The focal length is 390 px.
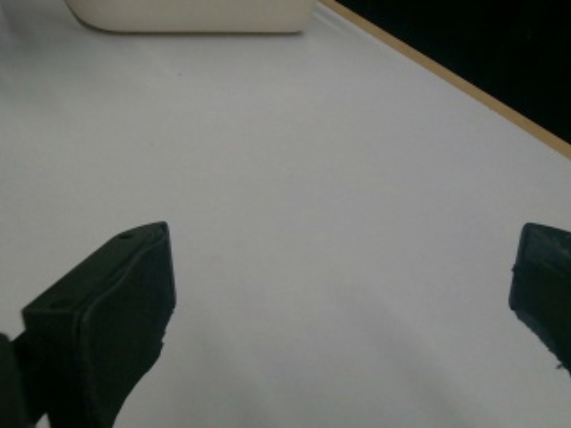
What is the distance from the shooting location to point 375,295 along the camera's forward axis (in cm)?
19.5

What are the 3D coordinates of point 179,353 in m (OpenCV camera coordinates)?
(-0.042, 0.055, 0.156)

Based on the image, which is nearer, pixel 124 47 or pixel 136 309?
pixel 136 309

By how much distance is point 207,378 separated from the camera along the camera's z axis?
0.15 metres

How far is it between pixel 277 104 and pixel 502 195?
189 mm

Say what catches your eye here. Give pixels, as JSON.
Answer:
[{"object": "bin", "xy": [190, 15]}]

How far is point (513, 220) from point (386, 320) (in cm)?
14.7

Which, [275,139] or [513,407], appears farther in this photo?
[275,139]

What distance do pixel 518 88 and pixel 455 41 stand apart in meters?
0.29

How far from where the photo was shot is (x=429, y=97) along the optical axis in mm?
393

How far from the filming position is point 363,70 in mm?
404

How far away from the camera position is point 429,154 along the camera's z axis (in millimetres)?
308

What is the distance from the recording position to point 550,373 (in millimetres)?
181

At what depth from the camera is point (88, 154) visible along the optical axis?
22.7 cm

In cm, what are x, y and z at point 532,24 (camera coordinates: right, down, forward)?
(82.3, -63.4, 123.5)

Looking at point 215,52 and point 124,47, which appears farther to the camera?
point 215,52

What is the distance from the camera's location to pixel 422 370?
0.559 feet

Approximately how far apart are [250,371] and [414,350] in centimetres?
7.7
